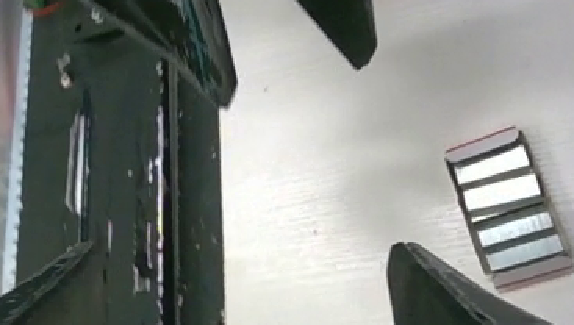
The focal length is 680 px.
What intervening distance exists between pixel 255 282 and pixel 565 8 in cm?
22.8

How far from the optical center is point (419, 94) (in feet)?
1.279

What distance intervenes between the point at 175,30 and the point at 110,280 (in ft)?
0.777

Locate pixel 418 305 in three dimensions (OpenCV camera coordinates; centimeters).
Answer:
(2.4, 2.6, 12.4)

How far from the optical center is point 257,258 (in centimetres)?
39.5

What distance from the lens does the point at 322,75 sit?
41.6 centimetres

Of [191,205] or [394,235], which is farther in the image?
[191,205]

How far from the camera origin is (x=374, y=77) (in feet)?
1.324

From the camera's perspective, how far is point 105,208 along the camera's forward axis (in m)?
0.441

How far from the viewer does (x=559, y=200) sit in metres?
0.345

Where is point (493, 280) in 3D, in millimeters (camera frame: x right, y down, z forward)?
(103, 59, 341)

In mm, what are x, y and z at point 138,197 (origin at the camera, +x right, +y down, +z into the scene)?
(-97, 23, 435)

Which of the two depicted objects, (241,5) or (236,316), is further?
(241,5)

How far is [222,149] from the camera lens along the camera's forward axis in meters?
0.426

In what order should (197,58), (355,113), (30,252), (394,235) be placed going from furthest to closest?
(30,252) → (355,113) → (394,235) → (197,58)

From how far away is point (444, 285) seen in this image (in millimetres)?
114

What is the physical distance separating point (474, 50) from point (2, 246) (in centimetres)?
33.5

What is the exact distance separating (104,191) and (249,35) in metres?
0.142

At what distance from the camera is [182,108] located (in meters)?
0.451

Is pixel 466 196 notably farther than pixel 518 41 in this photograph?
No

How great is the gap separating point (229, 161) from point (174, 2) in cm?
20.0

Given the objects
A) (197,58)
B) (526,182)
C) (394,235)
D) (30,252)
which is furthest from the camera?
(30,252)

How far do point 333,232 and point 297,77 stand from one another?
4.02 inches
